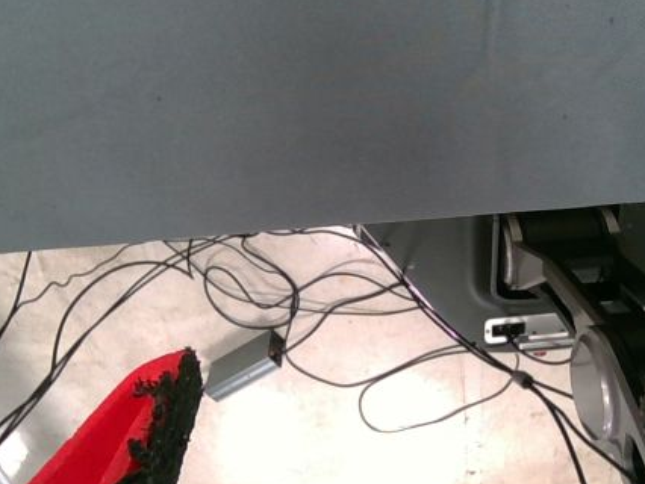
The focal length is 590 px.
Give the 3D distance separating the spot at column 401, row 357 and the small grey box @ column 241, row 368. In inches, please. 15.5 in
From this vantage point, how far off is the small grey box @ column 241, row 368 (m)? 1.440 m
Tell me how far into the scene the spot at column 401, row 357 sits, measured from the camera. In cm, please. 146.7 cm
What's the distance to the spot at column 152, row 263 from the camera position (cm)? 131.4 cm
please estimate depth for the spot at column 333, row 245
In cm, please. 129.1 cm
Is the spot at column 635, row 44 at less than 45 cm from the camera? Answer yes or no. Yes
